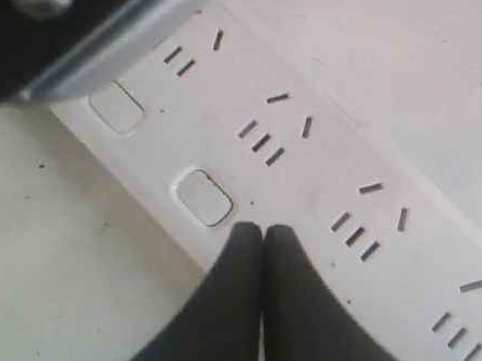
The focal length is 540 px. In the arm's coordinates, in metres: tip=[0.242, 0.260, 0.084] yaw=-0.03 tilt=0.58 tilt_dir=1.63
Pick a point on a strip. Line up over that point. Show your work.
Strip: pixel (388, 232)
Where the gripper would land: (272, 277)
Gap right in the image ≈ 0.040 m
Gap up in the image ≈ 0.016 m
Image right, in the arm's axes = (cos(yaw), sin(yaw)) = (cos(-0.03), sin(-0.03)) = (1.000, -0.030)
Image up, in the arm's axes = (-sin(yaw), cos(yaw)) = (0.030, 1.000)
Move = gap right · image right + gap up · image up = 0.040 · (1.000, -0.030) + 0.016 · (0.030, 1.000) = (0.040, 0.015) m
New position = tip + move = (0.242, 0.260) + (0.040, 0.015) = (0.282, 0.275) m
Distance to move = √(0.040² + 0.015²) = 0.043 m
Lined up before the move (within 0.02 m)? 0.043 ≥ 0.02, so no
